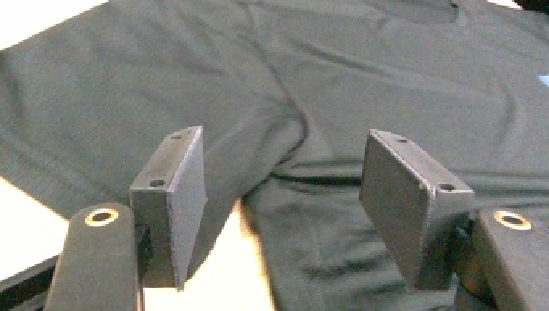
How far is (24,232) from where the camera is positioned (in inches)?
4.61

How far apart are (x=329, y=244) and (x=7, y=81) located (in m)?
0.165

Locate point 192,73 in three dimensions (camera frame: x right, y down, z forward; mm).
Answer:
(-47, -47, 194)

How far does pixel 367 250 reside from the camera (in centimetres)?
16.0

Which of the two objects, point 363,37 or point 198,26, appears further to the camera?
point 363,37

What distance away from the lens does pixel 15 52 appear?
0.165 m

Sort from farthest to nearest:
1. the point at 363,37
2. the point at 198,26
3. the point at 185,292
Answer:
the point at 363,37, the point at 198,26, the point at 185,292

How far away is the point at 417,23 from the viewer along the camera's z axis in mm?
335

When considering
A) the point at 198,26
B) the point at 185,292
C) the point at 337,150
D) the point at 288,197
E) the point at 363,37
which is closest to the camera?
the point at 185,292

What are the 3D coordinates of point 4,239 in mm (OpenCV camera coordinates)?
(-92, 29, 114)

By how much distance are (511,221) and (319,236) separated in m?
0.092

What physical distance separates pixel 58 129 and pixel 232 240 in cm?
8.9

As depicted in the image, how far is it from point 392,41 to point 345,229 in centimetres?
19.6

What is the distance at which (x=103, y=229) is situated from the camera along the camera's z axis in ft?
0.208

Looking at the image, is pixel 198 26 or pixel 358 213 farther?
pixel 198 26

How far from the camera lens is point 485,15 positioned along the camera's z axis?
407 millimetres

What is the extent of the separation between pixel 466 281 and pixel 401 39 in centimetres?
27.1

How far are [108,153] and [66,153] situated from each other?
0.053 ft

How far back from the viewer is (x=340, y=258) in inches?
6.02

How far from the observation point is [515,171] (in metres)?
0.231

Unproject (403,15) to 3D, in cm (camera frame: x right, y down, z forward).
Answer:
(12.2, -13.4, 33.6)

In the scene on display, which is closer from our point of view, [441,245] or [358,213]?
[441,245]

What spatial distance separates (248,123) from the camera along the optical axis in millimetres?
184
